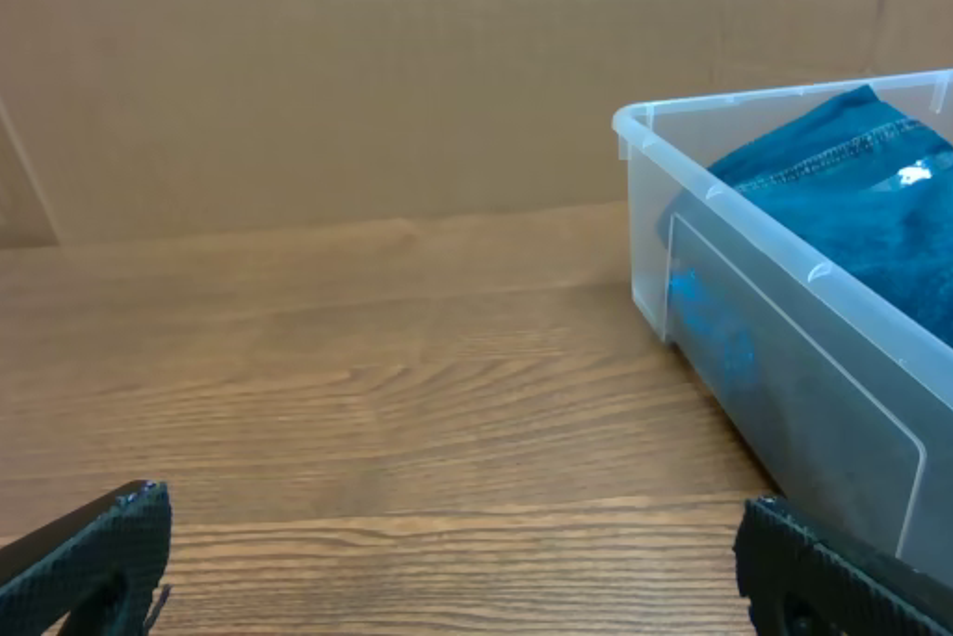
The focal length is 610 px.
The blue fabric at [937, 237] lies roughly 30.0 centimeters from the fingertips.
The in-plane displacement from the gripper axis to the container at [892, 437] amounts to 14.3 centimeters to the right and 5.4 centimeters down.
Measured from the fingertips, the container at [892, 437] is 17.5 centimeters away.
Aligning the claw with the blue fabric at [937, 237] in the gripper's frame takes 22.6 centimeters to the right and 2.4 centimeters down.
